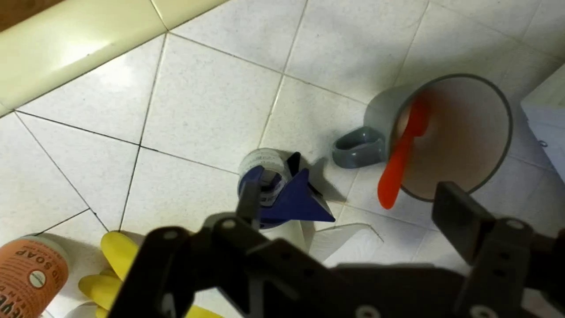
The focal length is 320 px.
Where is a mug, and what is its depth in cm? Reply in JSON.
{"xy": [460, 150], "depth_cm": 27.5}
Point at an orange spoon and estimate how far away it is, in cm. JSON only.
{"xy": [391, 178], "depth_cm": 21.4}
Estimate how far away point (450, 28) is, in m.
0.313
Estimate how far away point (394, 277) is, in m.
0.092
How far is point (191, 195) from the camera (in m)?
0.330
